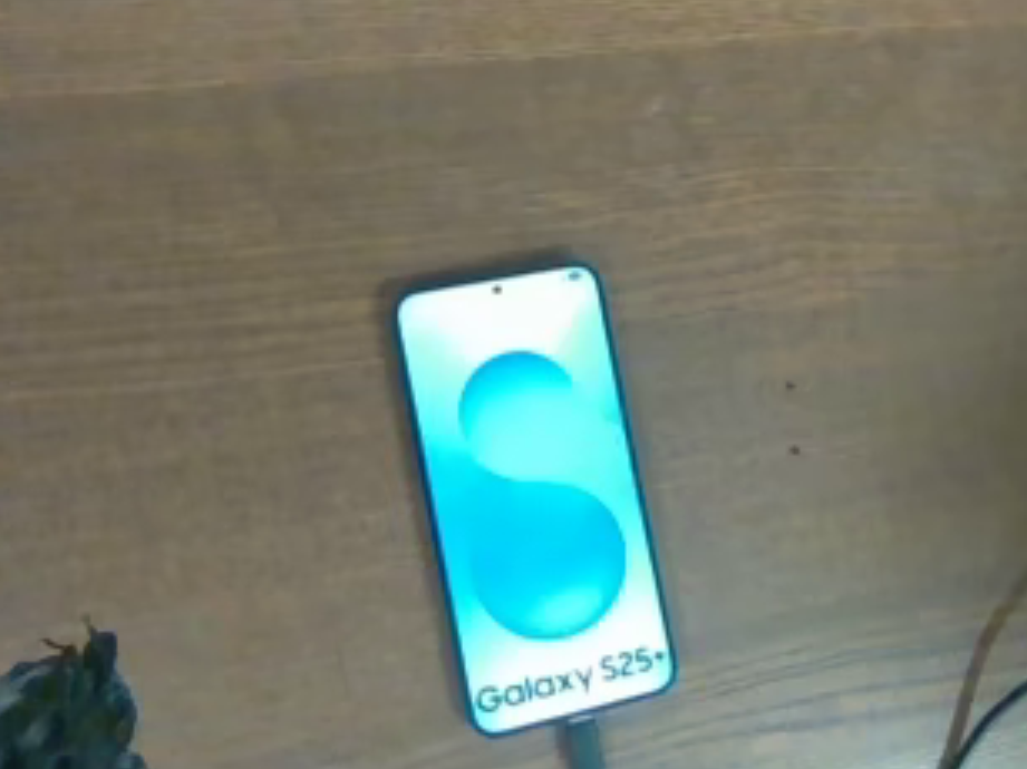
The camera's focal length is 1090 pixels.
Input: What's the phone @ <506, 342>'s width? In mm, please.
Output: about 73 mm
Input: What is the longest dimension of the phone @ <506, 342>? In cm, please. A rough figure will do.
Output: about 16 cm
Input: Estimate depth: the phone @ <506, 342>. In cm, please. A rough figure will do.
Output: about 39 cm
